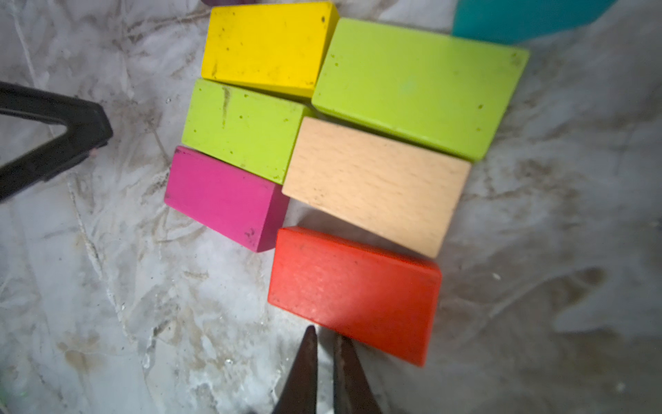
the point at (437, 359) z-depth (cm):
8.4
which farther the point at (266, 255) or the point at (397, 85):
point at (266, 255)
the point at (264, 146) depth value (cm):
9.3
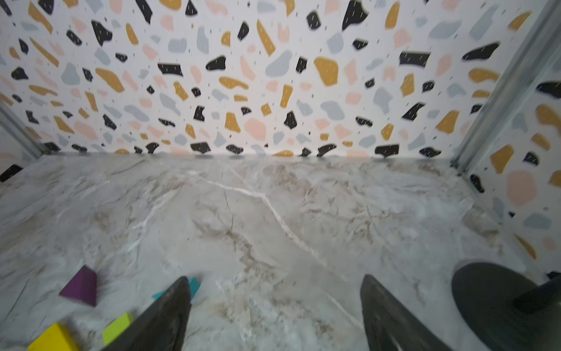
the point at (388, 72) z-depth (cm):
38.9
which farther the point at (448, 303) or the point at (479, 227):
point at (479, 227)
the point at (286, 22) depth value (cm):
36.2
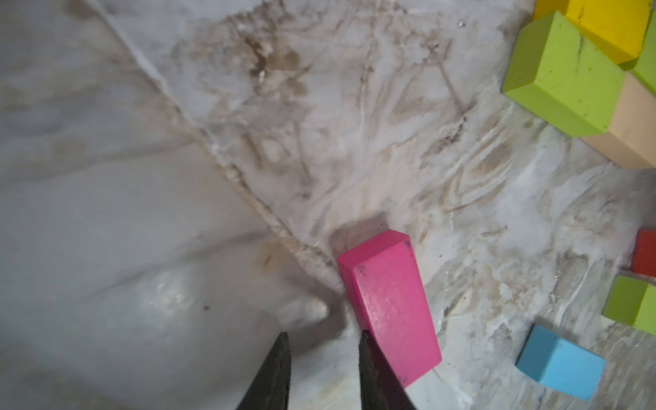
the point at (331, 171) z-depth (cm):
9.3
which farther the point at (538, 204) or the point at (596, 301):
point at (596, 301)
the point at (266, 308) depth value (cm):
9.2
